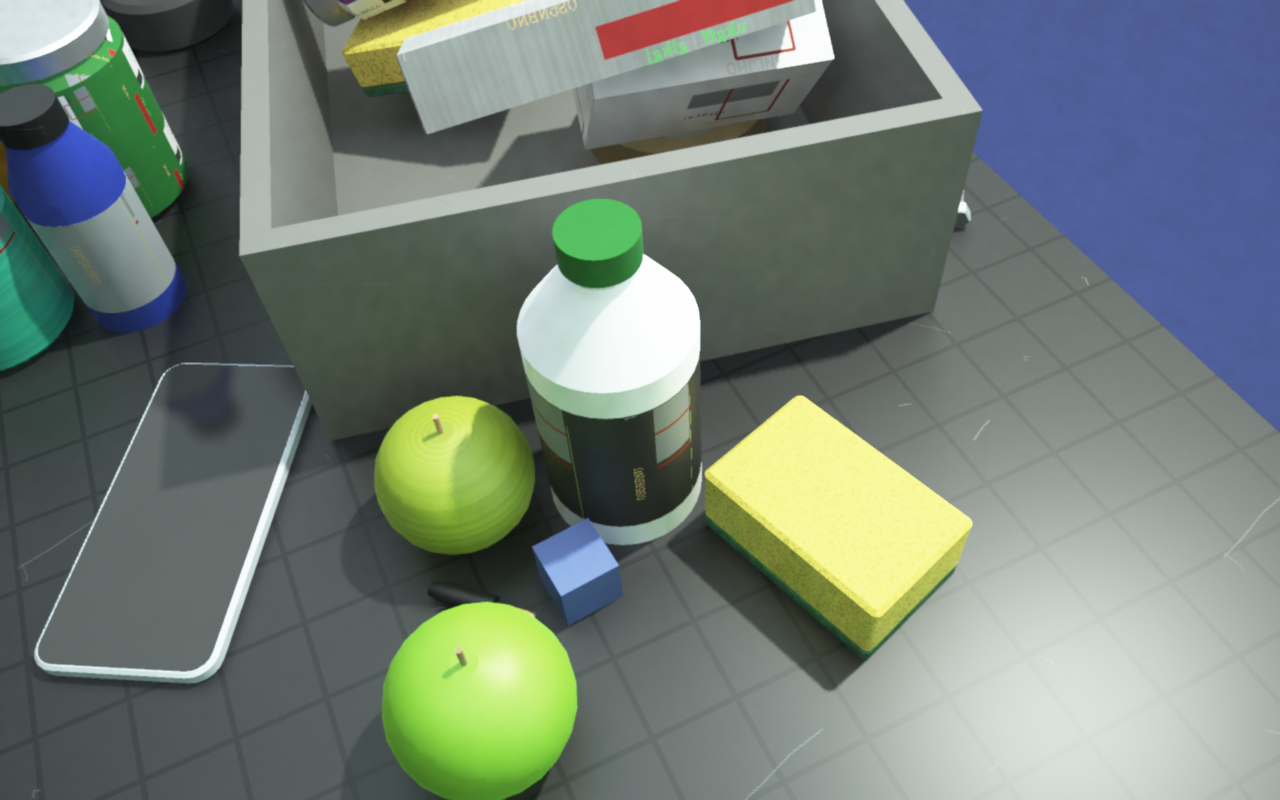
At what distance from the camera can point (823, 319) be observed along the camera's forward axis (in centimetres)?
50.5

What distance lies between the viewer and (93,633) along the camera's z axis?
426mm

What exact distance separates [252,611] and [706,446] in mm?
208

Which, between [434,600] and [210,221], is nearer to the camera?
[434,600]

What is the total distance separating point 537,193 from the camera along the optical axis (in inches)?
16.10

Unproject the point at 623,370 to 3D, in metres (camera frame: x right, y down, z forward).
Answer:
(-0.006, -0.010, 0.363)

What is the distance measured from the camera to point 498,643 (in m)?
0.355

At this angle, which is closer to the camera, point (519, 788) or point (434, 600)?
point (519, 788)

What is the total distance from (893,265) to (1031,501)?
0.123m

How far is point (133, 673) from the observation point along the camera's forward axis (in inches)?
16.35

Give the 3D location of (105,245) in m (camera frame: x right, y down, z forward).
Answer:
(-0.255, -0.074, 0.498)

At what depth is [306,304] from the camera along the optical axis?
422 millimetres

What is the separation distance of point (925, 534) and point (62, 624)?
35.0cm

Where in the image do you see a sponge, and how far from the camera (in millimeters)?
(834, 523), 403 millimeters

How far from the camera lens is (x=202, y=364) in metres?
0.513

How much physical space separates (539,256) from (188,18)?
1.333 feet

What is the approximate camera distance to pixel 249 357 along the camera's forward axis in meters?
0.526

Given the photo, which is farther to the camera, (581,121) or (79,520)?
(581,121)
